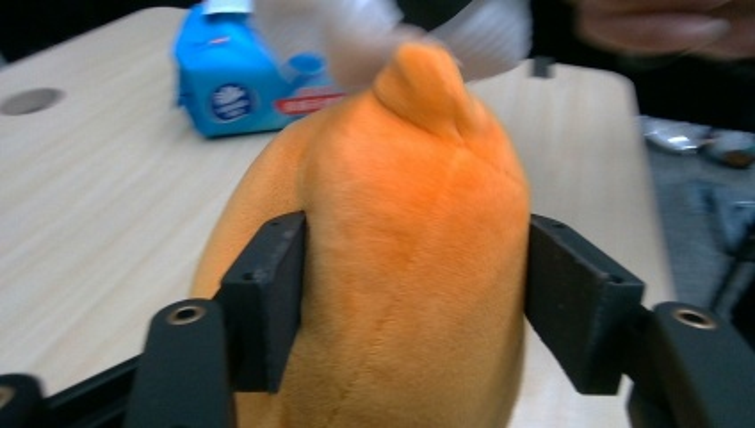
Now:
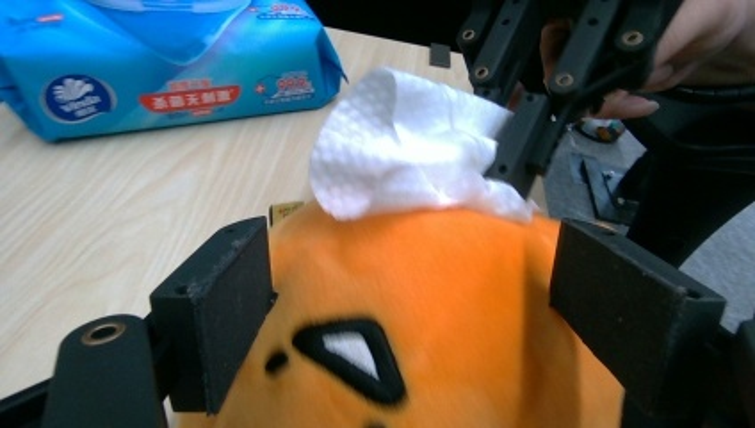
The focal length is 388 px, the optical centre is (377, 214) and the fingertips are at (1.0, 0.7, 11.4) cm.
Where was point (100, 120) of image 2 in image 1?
[245, 120]
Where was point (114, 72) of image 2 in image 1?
[260, 81]
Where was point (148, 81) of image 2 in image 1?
[284, 88]
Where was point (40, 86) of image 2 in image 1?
[207, 92]
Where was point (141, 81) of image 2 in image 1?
[279, 88]
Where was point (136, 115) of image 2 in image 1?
[271, 116]
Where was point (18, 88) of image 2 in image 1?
[192, 94]
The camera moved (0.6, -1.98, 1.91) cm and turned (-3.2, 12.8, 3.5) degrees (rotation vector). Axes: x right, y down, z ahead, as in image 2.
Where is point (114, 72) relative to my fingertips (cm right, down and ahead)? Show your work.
Same point in image 1: (260, 81)
Lens distortion: small
Corrected for the turn = (260, 81) rotated by (3.2, -12.8, -3.5) degrees = (143, 52)
Parallax in x = 143 − 114 = 29 px
Pixels from centre = 143 − 377 = -234 px
Depth = (focal length × move right − pixels from centre × move ahead) ÷ parallax = (388 × 0.6 − (-234) × 1.91) ÷ 29 = (232.8 − (-446.94)) ÷ 29 = 679.74 ÷ 29 = 23.4 cm
Right of the camera ≈ -16.0 cm
Down from the camera ≈ -8.7 cm
Offset = (right, down, depth) − fingertips = (-16.0, -8.7, 23.4) − (1.0, 0.7, 11.4) = (-17.0, -9.4, 12.0) cm
Between the fingers? no
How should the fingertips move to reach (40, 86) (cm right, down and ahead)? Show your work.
Same point in image 1: (207, 92)
Lens distortion: small
Corrected for the turn = (207, 92) rotated by (3.2, -12.8, -3.5) degrees = (76, 64)
Parallax in x = 76 − 40 = 36 px
Pixels from centre = 76 − 377 = -301 px
Depth = (focal length × move right − pixels from centre × move ahead) ÷ parallax = (388 × 0.6 − (-301) × 1.91) ÷ 36 = (232.8 − (-574.91)) ÷ 36 = 807.71 ÷ 36 = 22.4 cm
Right of the camera ≈ -19.7 cm
Down from the camera ≈ -7.5 cm
Offset = (right, down, depth) − fingertips = (-19.7, -7.5, 22.4) − (1.0, 0.7, 11.4) = (-20.7, -8.2, 11.0) cm
Between the fingers? no
